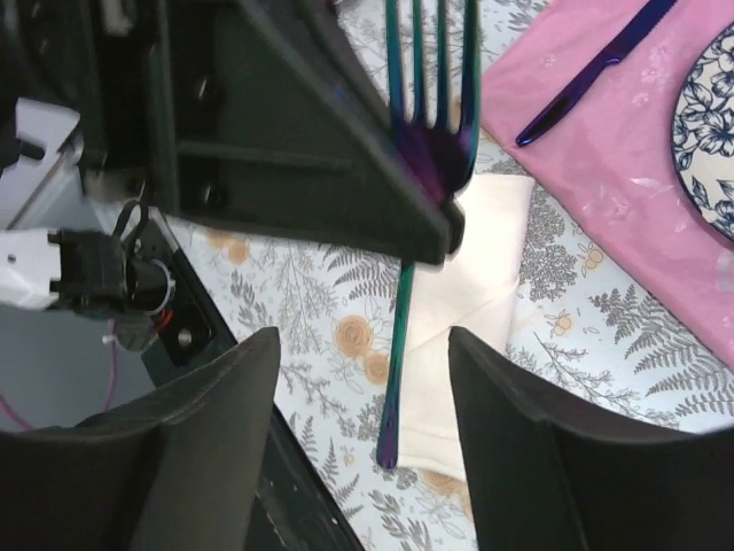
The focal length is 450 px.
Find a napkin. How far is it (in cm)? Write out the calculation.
Position in the image: (473, 292)
Edges: (410, 314), (510, 331)
Apparent size = √((510 − 410)² + (331 − 314)²) = 101 px
Actual size ≈ 8.3 cm
Distance = focal length × actual size / apparent size = 450 × 8.3 / 101 = 37.0 cm
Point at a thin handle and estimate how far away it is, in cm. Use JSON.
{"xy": [391, 412], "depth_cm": 40.5}
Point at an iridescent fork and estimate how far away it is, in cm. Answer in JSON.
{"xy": [439, 154], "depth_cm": 12.8}
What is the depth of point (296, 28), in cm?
11.6
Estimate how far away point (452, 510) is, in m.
0.385
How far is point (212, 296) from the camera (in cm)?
52.3
